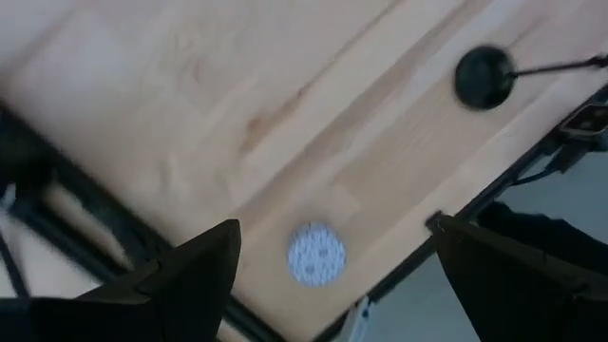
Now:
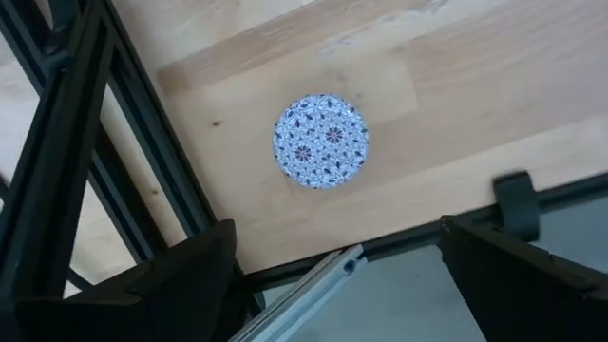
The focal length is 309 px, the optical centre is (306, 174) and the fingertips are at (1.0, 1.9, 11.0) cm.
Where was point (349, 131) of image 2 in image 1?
[330, 247]
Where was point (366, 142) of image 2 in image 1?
[342, 247]
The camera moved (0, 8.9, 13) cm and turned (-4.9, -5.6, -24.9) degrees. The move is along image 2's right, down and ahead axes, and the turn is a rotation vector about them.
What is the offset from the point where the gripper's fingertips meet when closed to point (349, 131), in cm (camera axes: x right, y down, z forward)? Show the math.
Same point in image 1: (330, 247)
Lens distortion: small
Without the rotation = (330, 247) rotated by (4.9, 5.6, 24.9) degrees = (332, 230)
Shift in y = 230 - 131 = 99 px
Pixels from centre = 230 - 174 = 56 px
Depth = (focal length × move down - pixels from centre × move ahead) / shift = (309 × 8.9 - 56 × 13) / 99 = (2750.1 - 728) / 99 = 2022.1 / 99 = 20.4 cm
Right of the camera = (x - centre x) × depth / focal length = (349 - 306) × 20.4 / 309 = 2.8 cm
Down from the camera = (y - centre y) × depth / focal length = (131 - 174) × 20.4 / 309 = -2.8 cm
From the fingertips = (right, down, depth) - fingertips = (2.8, -2.8, 20.4) - (1.0, 1.9, 11.0) = (1.8, -4.7, 9.4) cm
Would the fingertips close on that exact spot? no
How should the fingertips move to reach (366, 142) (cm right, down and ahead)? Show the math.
Same point in image 1: (342, 247)
Lens distortion: small
Without the rotation = (342, 247) rotated by (4.9, 5.6, 24.9) degrees = (343, 236)
Shift in y = 236 - 142 = 94 px
Pixels from centre = 236 - 174 = 62 px
Depth = (focal length × move down - pixels from centre × move ahead) / shift = (309 × 8.9 - 62 × 13) / 94 = (2750.1 - 806) / 94 = 1944.1 / 94 = 20.7 cm
Right of the camera = (x - centre x) × depth / focal length = (366 - 306) × 20.7 / 309 = 4.0 cm
Down from the camera = (y - centre y) × depth / focal length = (142 - 174) × 20.7 / 309 = -2.1 cm
From the fingertips = (right, down, depth) - fingertips = (4.0, -2.1, 20.7) - (1.0, 1.9, 11.0) = (3.0, -4.0, 9.7) cm
Would the fingertips close on that exact spot? no
